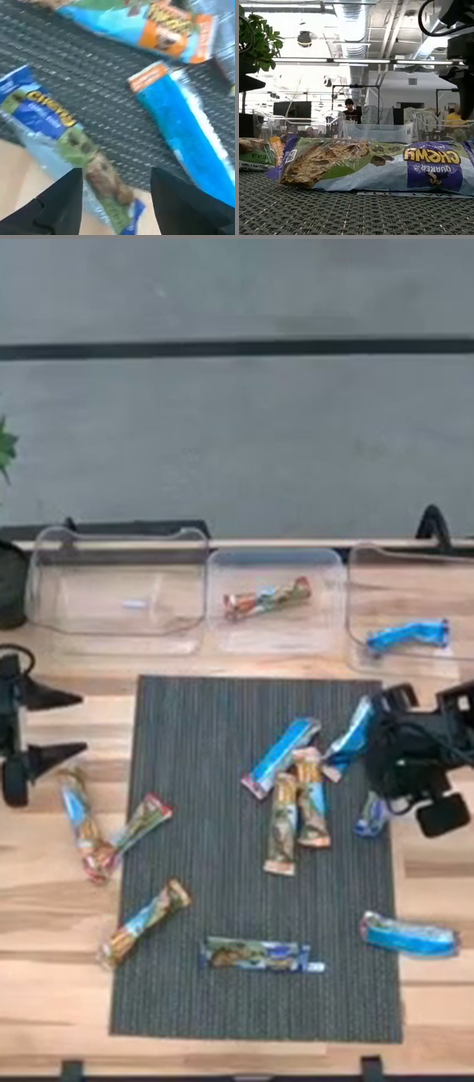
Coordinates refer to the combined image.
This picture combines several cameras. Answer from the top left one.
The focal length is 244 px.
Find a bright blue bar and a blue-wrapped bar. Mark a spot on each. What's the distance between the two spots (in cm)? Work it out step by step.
Bright blue bar: at (194, 134), depth ~ 16.6 cm
Blue-wrapped bar: at (63, 161), depth ~ 15.0 cm
Gap across the image ~ 8.9 cm
Depth gap = 16.6 - 15.0 = 1.6 cm
Straight-line distance = sqrt(gap across the image**2 + depth gap**2) = sqrt(8.9**2 + 1.6**2) = 9.0 cm
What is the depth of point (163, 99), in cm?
16.6
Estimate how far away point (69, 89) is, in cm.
17.1
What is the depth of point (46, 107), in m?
0.143
